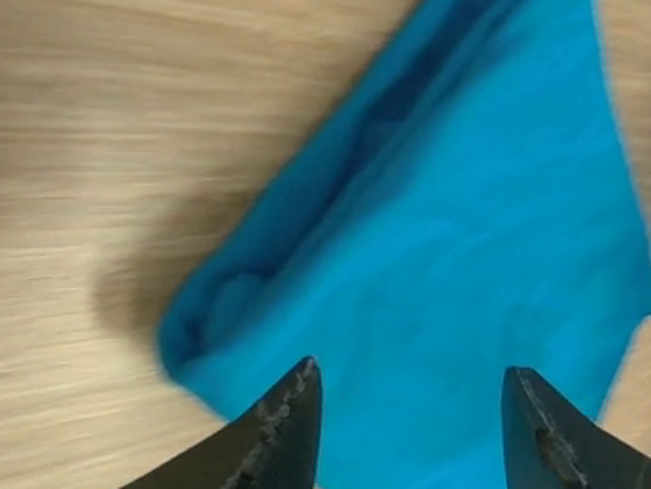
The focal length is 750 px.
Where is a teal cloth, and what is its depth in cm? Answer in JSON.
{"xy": [451, 239], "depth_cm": 25.3}
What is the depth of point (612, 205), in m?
0.316
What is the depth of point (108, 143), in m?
0.184
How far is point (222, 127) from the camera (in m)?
0.205
